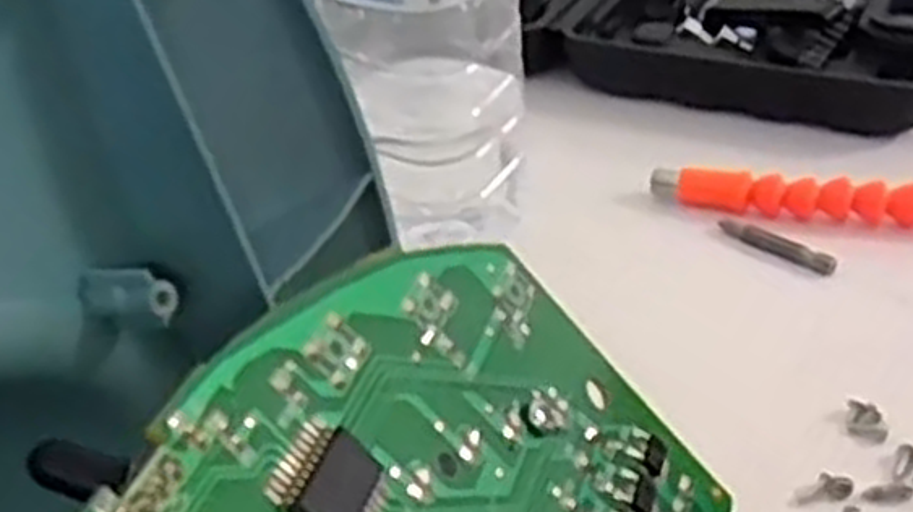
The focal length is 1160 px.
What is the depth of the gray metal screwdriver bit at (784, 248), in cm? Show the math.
Opposite edges: (717, 223), (836, 269)
Real size ≈ 4.8 cm
Apparent size = √((836 - 717)² + (269 - 223)²) = 128 px
Distance = focal length × real size / apparent size = 1160 × 4.8 / 128 = 43.5 cm
